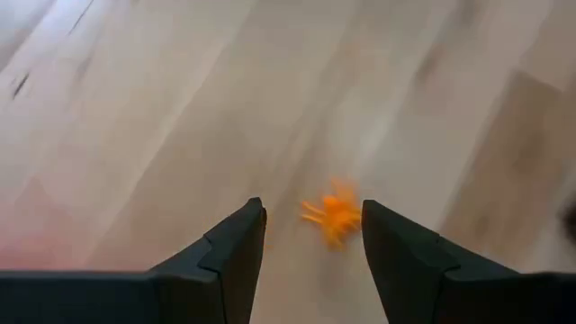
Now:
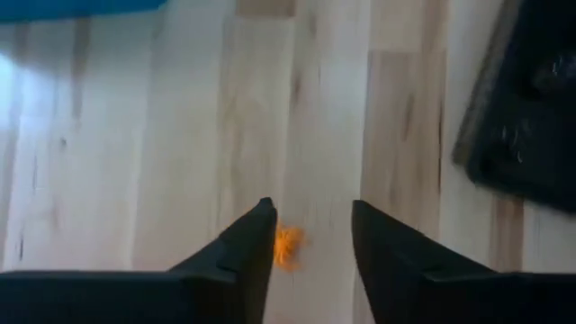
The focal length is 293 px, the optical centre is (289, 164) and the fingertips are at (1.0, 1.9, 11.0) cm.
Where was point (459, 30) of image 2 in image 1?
out of view
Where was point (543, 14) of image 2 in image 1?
out of view
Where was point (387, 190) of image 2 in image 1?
[476, 218]
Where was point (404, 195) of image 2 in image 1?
[495, 228]
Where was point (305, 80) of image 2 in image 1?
[441, 62]
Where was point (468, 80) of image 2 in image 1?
out of view
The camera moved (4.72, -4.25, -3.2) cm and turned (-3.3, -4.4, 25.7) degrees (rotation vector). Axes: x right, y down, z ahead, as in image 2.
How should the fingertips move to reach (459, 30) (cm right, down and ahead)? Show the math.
Match in image 1: out of view, so can't triangulate
Estimated depth: about 16.3 cm
Right of the camera: about 9.6 cm
Down from the camera: about -7.6 cm
From the fingertips = (right, down, depth) - fingertips = (9.6, -7.6, 16.3) - (1.0, 1.9, 11.0) = (8.6, -9.5, 5.3) cm
If I closed now, would that point be between the fingertips? no
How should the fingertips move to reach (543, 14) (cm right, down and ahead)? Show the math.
Match in image 1: out of view, so can't triangulate
Estimated depth: about 15.6 cm
Right of the camera: about 13.7 cm
Down from the camera: about -8.1 cm
From the fingertips = (right, down, depth) - fingertips = (13.7, -8.1, 15.6) - (1.0, 1.9, 11.0) = (12.7, -10.0, 4.6) cm
If I closed now, would that point be between the fingertips? no
